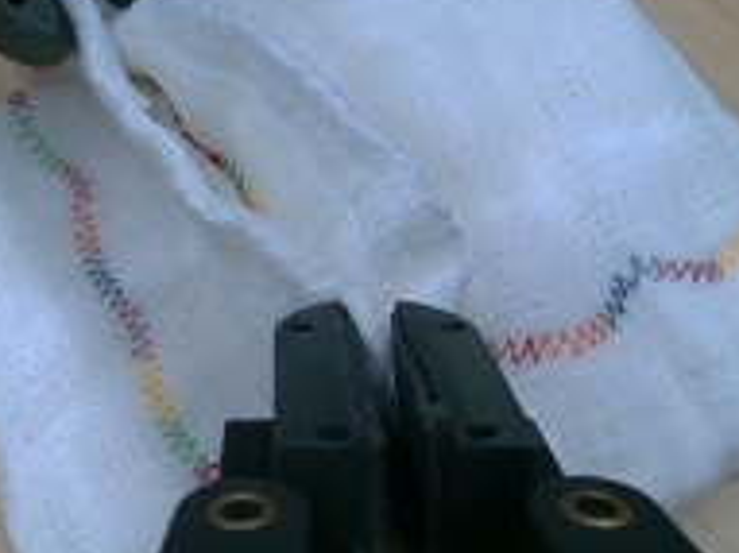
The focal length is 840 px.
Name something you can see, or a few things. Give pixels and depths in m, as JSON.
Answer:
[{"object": "cloth", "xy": [566, 102], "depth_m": 0.137}]

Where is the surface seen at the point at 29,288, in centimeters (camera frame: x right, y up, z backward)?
(-6.0, -0.2, -14.3)

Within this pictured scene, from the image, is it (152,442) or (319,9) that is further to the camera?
(319,9)

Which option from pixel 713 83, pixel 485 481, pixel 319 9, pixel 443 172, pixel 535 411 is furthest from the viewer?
pixel 713 83

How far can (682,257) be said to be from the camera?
0.125m

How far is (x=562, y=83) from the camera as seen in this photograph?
14.0 cm

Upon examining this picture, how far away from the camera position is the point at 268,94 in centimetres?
13.0

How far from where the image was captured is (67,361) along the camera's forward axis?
13.4 centimetres

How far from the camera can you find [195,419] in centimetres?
12.6

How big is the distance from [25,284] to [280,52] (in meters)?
0.060

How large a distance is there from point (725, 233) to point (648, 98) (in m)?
0.025

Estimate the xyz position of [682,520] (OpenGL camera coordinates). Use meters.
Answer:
(0.053, -0.042, -0.147)

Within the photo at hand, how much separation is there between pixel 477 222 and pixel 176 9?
5.7 cm

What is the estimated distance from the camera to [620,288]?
119 mm

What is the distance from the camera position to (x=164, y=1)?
131 millimetres

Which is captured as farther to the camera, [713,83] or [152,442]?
[713,83]

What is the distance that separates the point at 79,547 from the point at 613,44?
0.382 ft

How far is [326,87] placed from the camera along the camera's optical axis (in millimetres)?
129
